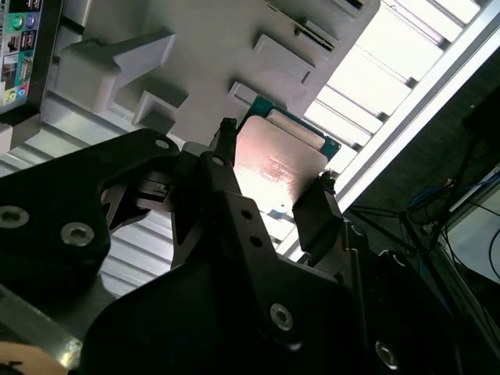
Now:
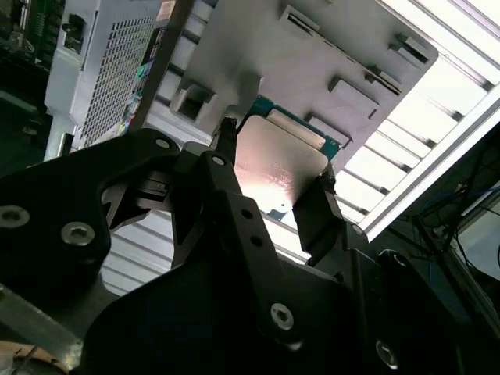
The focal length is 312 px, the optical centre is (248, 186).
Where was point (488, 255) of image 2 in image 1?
[479, 253]
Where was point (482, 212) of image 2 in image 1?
[472, 207]
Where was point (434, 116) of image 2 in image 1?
[384, 82]
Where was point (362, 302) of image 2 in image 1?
on the gripper
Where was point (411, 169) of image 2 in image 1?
[362, 147]
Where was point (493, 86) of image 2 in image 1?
[450, 44]
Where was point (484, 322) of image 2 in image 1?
[471, 323]
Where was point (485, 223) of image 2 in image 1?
[475, 219]
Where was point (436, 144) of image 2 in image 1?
[388, 116]
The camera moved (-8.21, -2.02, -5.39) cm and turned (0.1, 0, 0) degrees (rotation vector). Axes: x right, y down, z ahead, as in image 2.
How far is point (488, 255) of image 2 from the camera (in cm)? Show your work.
Same point in image 1: (479, 253)
Lens distortion: small
Corrected for the turn = (479, 253) rotated by (-0.1, 0, 0) degrees = (479, 254)
Shift in x = 479 - 488 = -9 px, too small to triangulate
Depth by eye ≈ 134.7 cm
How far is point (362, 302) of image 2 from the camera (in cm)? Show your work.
Same point in image 1: it moves with the camera, so can't triangulate
Depth by eye ≈ 7.7 cm
